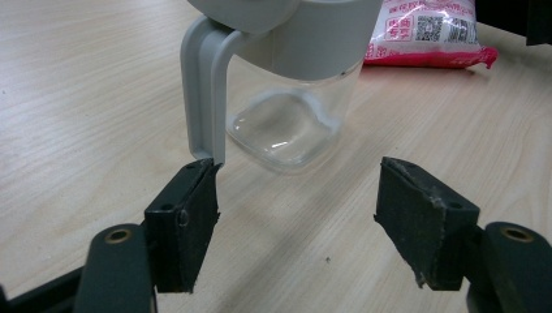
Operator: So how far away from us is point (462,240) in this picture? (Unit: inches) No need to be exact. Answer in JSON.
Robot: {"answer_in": 3}
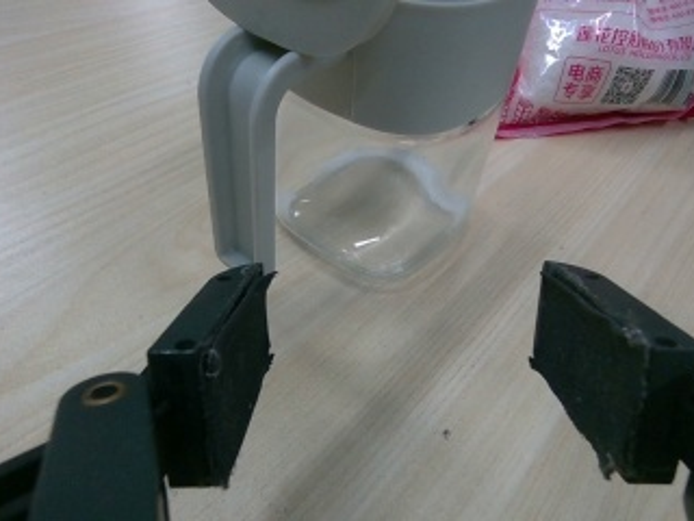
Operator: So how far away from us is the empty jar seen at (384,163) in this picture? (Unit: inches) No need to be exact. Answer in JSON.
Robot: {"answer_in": 9}
